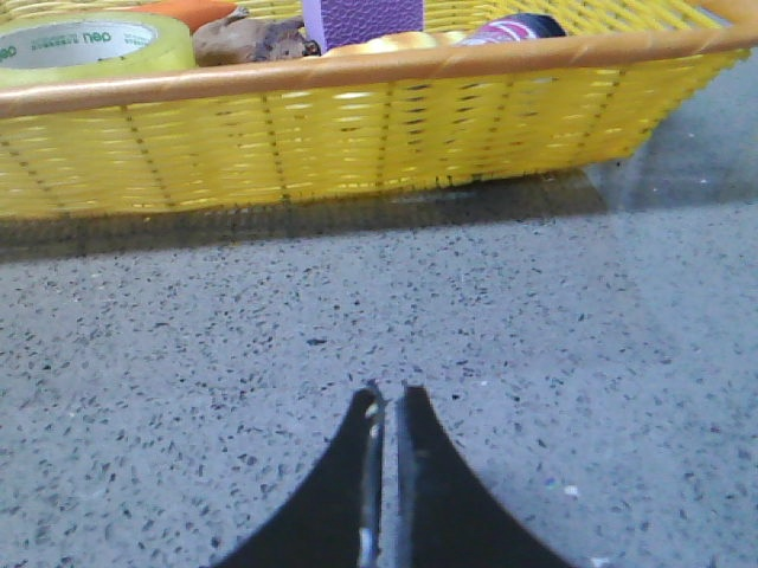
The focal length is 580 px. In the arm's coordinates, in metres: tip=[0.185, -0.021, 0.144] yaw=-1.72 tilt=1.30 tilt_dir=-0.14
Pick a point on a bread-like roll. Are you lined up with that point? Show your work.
Bread-like roll: pixel (396, 40)
Where the gripper would land if lowered straight down: (396, 535)
Gap right in the picture ≈ 0.011 m
Gap up in the picture ≈ 0.226 m
Picture right, in the arm's axes = (cos(yaw), sin(yaw)) = (cos(-1.72), sin(-1.72)) = (-0.149, -0.989)
Picture up, in the arm's axes = (-sin(yaw), cos(yaw)) = (0.989, -0.149)
Move = gap right * picture right + gap up * picture up = 0.011 * (-0.149, -0.989) + 0.226 * (0.989, -0.149) = (0.222, -0.045) m
Target = tip + move = (0.185, -0.021) + (0.222, -0.045) = (0.407, -0.066) m
Distance to move = sqrt(0.222^2 + (-0.045)^2) = 0.227 m
Lined up (within 0.02 m)? 0.227 >= 0.02, so no
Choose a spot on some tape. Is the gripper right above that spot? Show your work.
Tape: pixel (92, 44)
Where the gripper would land if lowered straight down: (396, 535)
Gap right in the picture ≈ -0.147 m
Gap up in the picture ≈ 0.247 m
Picture right, in the arm's axes = (cos(yaw), sin(yaw)) = (cos(-1.72), sin(-1.72)) = (-0.149, -0.989)
Picture up, in the arm's axes = (-sin(yaw), cos(yaw)) = (0.989, -0.149)
Move = gap right * picture right + gap up * picture up = -0.147 * (-0.149, -0.989) + 0.247 * (0.989, -0.149) = (0.266, 0.109) m
Target = tip + move = (0.185, -0.021) + (0.266, 0.109) = (0.451, 0.088) m
Distance to move = sqrt(0.266^2 + 0.109^2) = 0.287 m
Lined up (within 0.02 m)? 0.287 >= 0.02, so no
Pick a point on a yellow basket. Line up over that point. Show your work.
Yellow basket: pixel (419, 118)
Where the gripper would land if lowered straight down: (396, 535)
Gap right in the picture ≈ 0.017 m
Gap up in the picture ≈ 0.125 m
Picture right, in the arm's axes = (cos(yaw), sin(yaw)) = (cos(-1.72), sin(-1.72)) = (-0.149, -0.989)
Picture up, in the arm's axes = (-sin(yaw), cos(yaw)) = (0.989, -0.149)
Move = gap right * picture right + gap up * picture up = 0.017 * (-0.149, -0.989) + 0.125 * (0.989, -0.149) = (0.121, -0.035) m
Target = tip + move = (0.185, -0.021) + (0.121, -0.035) = (0.306, -0.056) m
Distance to move = sqrt(0.121^2 + (-0.035)^2) = 0.126 m
Lined up before moving (within 0.02 m)? 0.126 >= 0.02, so no
